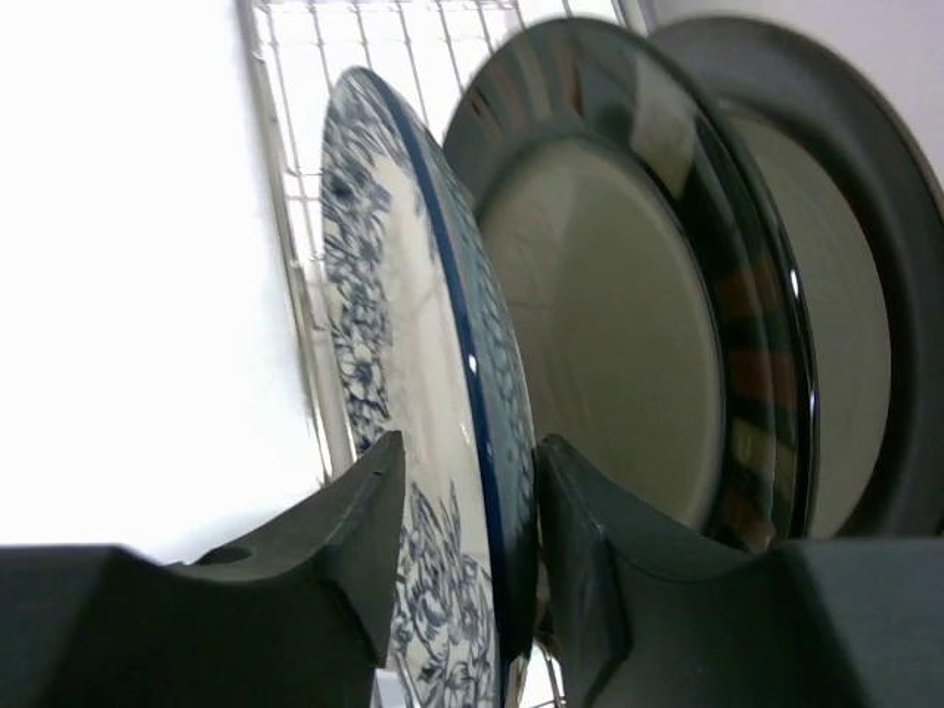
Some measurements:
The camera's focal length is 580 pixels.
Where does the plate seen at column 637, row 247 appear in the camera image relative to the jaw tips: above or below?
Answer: Above
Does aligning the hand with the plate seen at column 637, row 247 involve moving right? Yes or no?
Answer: Yes
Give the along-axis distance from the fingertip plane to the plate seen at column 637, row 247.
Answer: 4.8 cm
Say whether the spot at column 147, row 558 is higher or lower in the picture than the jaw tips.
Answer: Lower
